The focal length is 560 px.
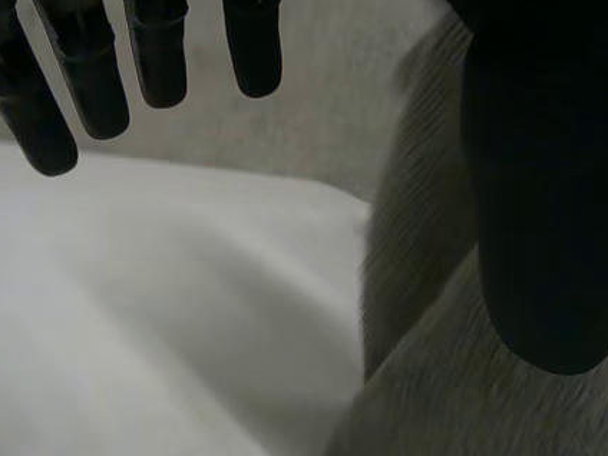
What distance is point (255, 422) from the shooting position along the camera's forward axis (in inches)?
11.31

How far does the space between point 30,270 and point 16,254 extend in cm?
2.4

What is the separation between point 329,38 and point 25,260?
69.1 cm

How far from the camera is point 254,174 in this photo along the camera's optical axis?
37.06 inches

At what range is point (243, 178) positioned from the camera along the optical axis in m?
0.871

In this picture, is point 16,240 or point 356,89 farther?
point 356,89

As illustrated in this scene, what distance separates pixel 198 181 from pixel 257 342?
426 millimetres

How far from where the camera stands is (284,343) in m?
0.378

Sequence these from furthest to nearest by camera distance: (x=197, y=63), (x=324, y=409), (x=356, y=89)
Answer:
1. (x=356, y=89)
2. (x=197, y=63)
3. (x=324, y=409)

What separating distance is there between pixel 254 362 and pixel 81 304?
4.44 inches

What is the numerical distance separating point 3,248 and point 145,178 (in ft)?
1.049

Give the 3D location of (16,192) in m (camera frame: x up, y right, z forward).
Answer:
(0.032, -0.258, 0.491)

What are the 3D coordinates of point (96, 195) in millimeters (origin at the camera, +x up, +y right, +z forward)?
(32, -207, 554)

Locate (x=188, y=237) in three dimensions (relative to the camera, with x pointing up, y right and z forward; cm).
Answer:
(-0.9, -10.7, 51.8)

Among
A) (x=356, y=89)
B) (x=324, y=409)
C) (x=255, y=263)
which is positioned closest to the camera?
(x=324, y=409)

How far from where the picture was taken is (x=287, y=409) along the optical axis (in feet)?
1.010

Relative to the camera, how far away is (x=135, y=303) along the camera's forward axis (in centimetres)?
36.0

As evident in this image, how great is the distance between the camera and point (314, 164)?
1.029m

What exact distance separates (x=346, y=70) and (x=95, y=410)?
2.729 feet

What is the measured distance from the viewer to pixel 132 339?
1.040ft

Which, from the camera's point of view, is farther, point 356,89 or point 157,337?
point 356,89

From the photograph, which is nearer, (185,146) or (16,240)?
(16,240)

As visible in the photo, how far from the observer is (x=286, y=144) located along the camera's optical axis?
963 mm
